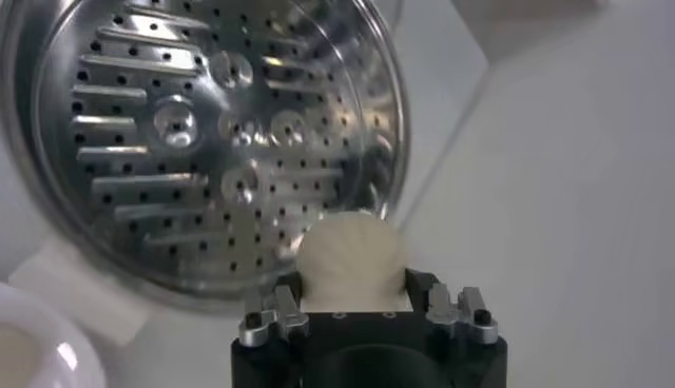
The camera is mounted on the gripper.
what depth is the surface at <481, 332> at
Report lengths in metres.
about 0.147 m
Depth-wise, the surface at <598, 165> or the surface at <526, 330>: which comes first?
the surface at <526, 330>
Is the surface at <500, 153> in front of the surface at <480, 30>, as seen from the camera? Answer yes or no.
yes
